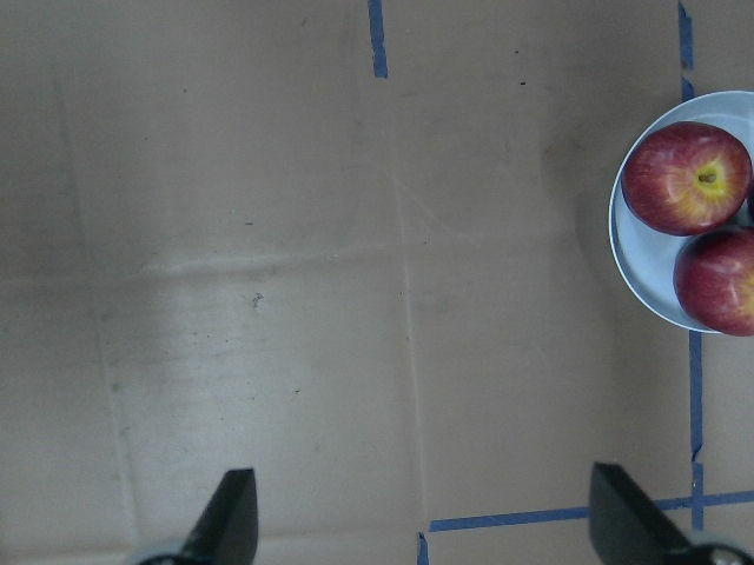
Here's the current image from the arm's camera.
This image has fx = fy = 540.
[request] If a left-to-right scan line sweeps across the photo, does it pass the gripper after or before the apple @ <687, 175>?
[reply] Before.
[request] If the camera had to face the plate @ <645, 253> squarely, which way would it rotate, left or right?
[reply] Right.
